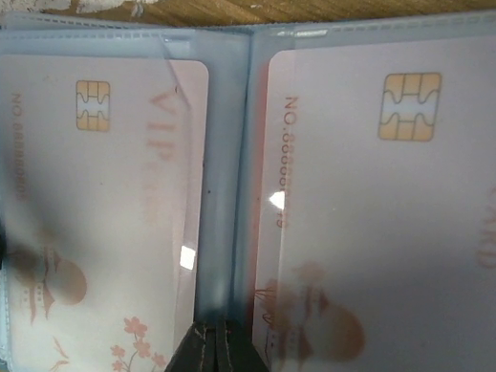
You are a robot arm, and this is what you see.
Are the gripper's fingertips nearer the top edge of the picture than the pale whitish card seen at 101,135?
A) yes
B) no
B)

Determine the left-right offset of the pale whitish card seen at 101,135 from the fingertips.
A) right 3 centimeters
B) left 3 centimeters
B)

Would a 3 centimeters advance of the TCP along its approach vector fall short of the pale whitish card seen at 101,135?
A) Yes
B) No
B)

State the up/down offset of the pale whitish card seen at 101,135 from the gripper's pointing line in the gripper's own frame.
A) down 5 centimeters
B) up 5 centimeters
B)

